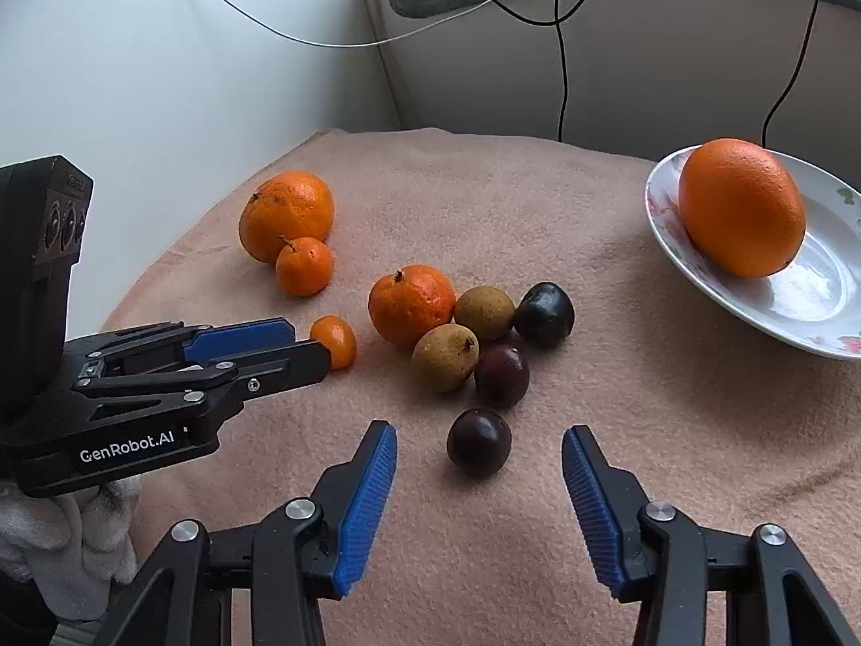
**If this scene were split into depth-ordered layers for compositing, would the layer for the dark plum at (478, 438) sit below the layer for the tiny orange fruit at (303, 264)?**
no

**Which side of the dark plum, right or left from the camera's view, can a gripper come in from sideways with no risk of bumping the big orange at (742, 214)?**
left

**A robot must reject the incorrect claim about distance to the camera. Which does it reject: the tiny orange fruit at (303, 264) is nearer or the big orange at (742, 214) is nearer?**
the tiny orange fruit is nearer

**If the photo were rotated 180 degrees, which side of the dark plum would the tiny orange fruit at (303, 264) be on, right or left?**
right

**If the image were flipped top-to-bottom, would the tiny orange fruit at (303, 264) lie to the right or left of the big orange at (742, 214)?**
left

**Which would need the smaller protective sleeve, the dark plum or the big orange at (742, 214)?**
the dark plum

